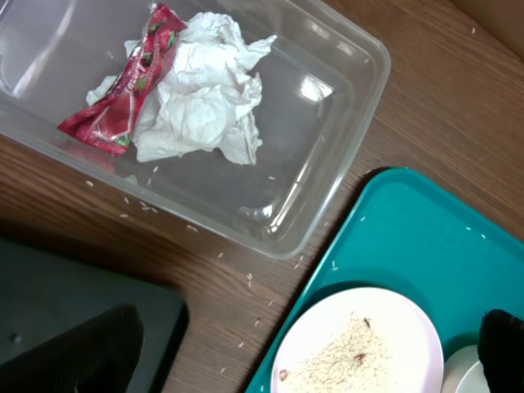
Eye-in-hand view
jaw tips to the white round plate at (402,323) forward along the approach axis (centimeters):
21.4
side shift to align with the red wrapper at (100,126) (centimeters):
left by 17.6
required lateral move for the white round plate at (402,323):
right
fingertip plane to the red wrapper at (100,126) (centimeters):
21.8
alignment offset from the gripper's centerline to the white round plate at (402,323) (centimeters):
right by 9.8, then down by 22.0
